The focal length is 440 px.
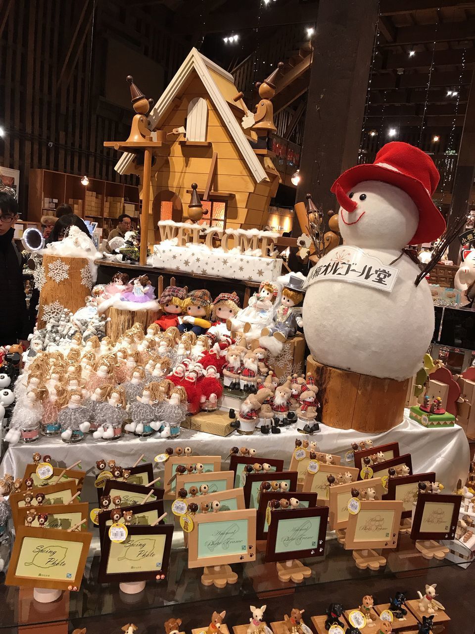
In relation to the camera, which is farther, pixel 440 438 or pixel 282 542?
pixel 440 438

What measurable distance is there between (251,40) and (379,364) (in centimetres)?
752

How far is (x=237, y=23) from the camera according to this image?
6.57 metres

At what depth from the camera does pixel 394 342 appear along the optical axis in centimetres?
174

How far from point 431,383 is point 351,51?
7.17ft

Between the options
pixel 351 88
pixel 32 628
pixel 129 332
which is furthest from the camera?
pixel 351 88

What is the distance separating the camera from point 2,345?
8.14ft

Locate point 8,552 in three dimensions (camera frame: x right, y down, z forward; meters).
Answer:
(-0.67, 0.68, 1.28)

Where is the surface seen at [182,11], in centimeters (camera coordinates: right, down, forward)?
(-103, -572, 825)

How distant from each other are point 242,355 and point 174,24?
29.2ft

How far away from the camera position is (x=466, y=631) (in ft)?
4.91

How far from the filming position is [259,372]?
1966 millimetres

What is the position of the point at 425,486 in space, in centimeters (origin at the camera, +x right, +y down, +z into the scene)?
(67, 60, 155)

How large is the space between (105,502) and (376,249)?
1360 mm

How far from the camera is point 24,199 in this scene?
7.28m

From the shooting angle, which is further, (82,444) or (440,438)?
(440,438)

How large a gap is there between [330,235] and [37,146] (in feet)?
21.9

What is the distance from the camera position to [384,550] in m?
1.52

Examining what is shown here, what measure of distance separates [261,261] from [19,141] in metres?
6.25

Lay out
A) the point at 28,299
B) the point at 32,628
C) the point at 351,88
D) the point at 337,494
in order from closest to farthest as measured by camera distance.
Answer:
the point at 32,628, the point at 337,494, the point at 351,88, the point at 28,299

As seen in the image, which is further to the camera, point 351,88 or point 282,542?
point 351,88

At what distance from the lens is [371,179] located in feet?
5.82

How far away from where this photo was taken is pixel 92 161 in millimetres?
8359
